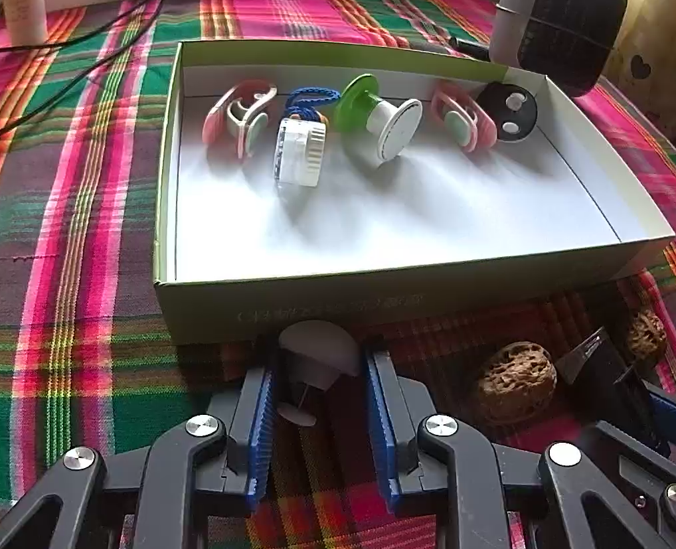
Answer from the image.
distance from camera to the surface at (578, 316) (m)? Round it. Reply in plain English. The depth is 0.17 meters.
distance from camera to the surface at (179, 131) (m)? Round it. Reply in plain English. The depth is 0.18 meters.
distance from camera to the surface at (578, 9) (m)? Round it. Reply in plain English. The depth is 0.23 meters.
distance from camera to the surface at (308, 140) (m)? Round it. Reply in plain English. The depth is 0.15 meters.
distance from camera to the surface at (482, 117) (m)? Round it. Reply in plain English. The depth is 0.21 meters.
distance from camera to the surface at (428, 403) (m)? Round it. Reply in plain English. The depth is 0.09 meters.
Any idea how far the surface at (428, 403) is from the surface at (482, 117) (m)? Round it. Reply in plain English. 0.18 meters
What distance is the surface at (562, 283) from the camera at (m)? Round it. Reply in plain English. That's 0.16 meters.
